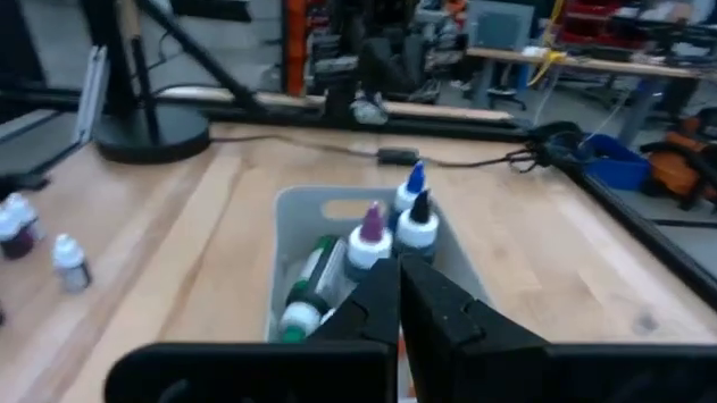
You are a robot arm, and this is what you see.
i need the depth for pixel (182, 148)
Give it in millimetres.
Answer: 502
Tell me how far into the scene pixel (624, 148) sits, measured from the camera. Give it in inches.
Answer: 92.8
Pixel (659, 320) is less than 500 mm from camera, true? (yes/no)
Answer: Yes.
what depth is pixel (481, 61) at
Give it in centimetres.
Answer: 221.5
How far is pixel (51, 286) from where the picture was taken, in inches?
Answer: 12.0
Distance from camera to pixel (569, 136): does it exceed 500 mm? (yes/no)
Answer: Yes.
